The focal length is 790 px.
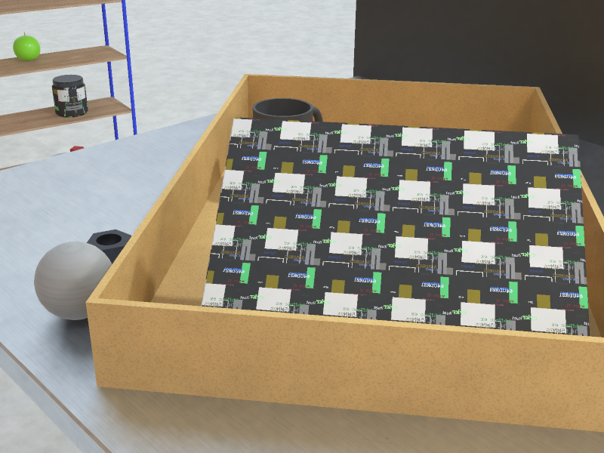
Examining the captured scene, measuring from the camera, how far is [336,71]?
3.78 meters

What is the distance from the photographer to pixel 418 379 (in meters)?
0.56

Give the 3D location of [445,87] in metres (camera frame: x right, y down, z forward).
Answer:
(0.194, -0.187, 1.062)

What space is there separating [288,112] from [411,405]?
47.2 cm

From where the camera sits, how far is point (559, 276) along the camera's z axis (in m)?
0.59

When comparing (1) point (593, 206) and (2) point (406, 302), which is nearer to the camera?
(2) point (406, 302)

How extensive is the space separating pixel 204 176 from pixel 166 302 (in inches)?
8.27

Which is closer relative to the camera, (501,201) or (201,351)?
(201,351)

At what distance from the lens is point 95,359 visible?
0.58 metres

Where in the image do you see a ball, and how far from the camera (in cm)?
(69, 278), 63.8 cm

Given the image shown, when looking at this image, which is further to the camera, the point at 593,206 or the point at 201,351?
the point at 593,206

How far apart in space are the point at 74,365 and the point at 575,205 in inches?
16.28

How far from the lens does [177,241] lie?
0.78 meters

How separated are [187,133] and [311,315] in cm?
60.3

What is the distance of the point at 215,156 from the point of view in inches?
36.14

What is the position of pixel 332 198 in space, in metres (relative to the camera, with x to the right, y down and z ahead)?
(0.025, -0.023, 0.636)

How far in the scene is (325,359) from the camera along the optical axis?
0.56m

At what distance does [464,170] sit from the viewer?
639 millimetres
